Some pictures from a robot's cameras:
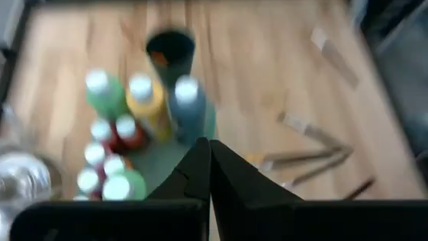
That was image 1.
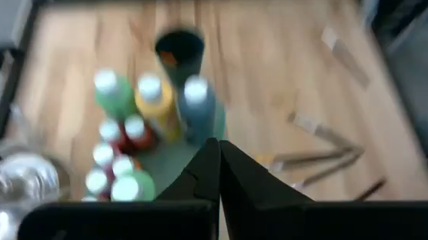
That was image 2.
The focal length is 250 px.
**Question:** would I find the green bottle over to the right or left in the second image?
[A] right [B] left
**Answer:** [B] left

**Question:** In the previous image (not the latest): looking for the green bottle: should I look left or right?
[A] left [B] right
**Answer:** [A] left

